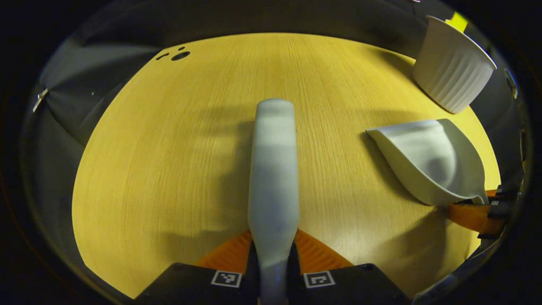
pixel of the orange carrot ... orange carrot not visible
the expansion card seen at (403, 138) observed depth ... no expansion card in this image
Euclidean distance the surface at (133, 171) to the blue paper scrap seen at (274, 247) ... can't see any blue paper scrap
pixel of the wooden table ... (160, 172)
